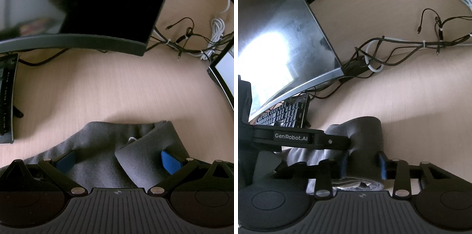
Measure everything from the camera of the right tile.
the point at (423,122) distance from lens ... 20.9 cm
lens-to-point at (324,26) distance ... 35.4 cm
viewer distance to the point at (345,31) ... 35.6 cm
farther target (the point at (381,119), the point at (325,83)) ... the point at (325,83)
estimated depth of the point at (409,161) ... 18.0 cm
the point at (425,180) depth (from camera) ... 6.4 cm
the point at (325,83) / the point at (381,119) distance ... 29.7 cm
